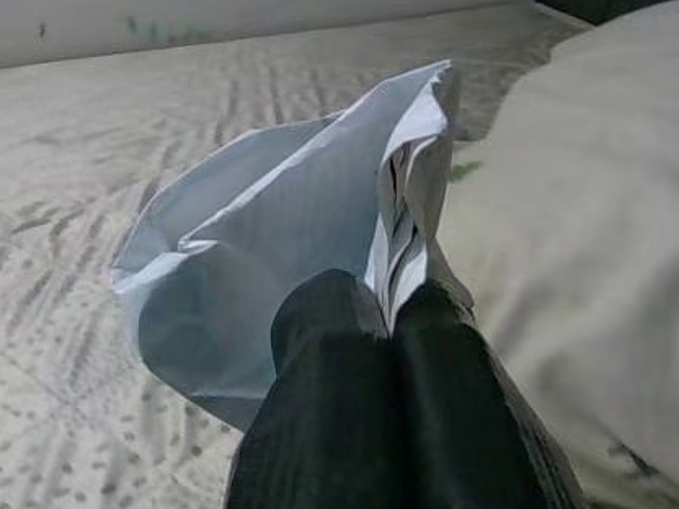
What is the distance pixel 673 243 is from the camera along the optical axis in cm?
27.0

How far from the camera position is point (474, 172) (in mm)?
385

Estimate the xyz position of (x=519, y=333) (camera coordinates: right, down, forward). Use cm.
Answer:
(7.9, 3.5, 29.4)

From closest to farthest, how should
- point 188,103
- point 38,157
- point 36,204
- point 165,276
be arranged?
point 165,276, point 36,204, point 38,157, point 188,103

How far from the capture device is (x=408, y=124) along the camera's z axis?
106mm

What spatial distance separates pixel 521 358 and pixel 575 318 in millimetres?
29

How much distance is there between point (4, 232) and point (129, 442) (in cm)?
37.5

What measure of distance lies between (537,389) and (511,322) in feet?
0.101

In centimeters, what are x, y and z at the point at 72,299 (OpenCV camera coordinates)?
(-21.6, 3.7, 53.1)

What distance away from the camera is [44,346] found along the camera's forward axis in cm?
47.4

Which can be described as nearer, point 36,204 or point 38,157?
point 36,204

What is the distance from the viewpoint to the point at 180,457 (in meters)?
0.365

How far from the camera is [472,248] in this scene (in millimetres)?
325

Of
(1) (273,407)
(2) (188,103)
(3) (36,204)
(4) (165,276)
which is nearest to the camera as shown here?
(1) (273,407)

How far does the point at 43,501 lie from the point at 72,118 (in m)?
0.753

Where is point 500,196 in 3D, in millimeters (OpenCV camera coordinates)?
(82, -29, 342)

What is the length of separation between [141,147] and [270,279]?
2.522 ft

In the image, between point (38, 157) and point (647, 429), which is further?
point (38, 157)

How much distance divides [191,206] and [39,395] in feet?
1.152

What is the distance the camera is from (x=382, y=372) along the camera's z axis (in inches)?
2.71

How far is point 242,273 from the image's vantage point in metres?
0.115

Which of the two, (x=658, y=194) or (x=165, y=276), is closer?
(x=165, y=276)

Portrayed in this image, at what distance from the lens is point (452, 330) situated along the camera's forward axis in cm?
7.3
